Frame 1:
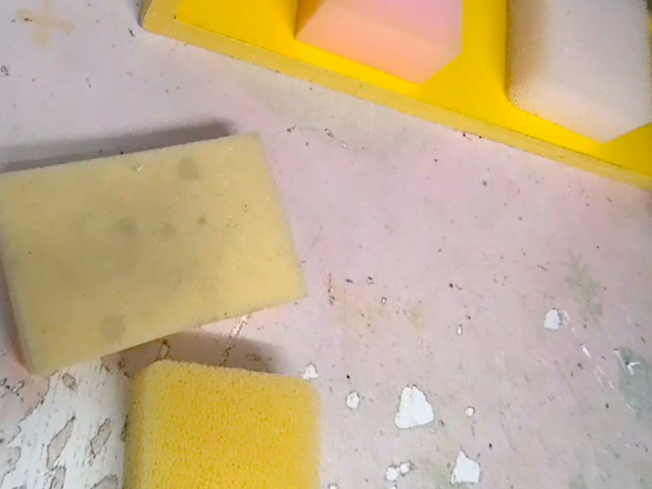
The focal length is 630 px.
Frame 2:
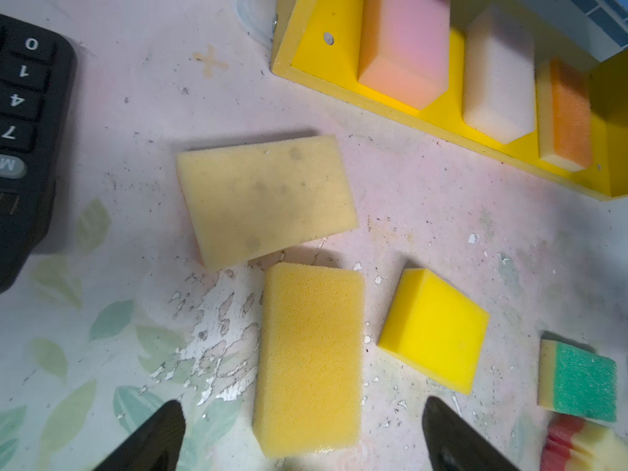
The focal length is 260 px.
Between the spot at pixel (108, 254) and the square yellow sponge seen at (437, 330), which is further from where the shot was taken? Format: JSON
{"value": "square yellow sponge seen at (437, 330)"}
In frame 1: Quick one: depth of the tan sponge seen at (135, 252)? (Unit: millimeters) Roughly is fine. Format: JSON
{"value_mm": 230}
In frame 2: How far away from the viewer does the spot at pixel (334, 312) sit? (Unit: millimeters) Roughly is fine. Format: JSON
{"value_mm": 180}
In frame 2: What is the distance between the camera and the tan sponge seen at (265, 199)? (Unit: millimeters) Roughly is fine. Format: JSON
{"value_mm": 177}
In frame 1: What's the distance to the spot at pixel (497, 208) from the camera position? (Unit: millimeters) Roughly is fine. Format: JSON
{"value_mm": 365}
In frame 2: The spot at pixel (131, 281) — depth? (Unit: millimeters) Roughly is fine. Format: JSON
{"value_mm": 156}
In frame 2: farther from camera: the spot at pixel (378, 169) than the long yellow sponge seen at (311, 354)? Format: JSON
{"value": true}
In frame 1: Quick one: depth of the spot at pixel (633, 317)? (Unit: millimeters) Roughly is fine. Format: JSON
{"value_mm": 397}
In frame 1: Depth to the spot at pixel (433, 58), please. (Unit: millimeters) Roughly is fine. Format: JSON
{"value_mm": 319}
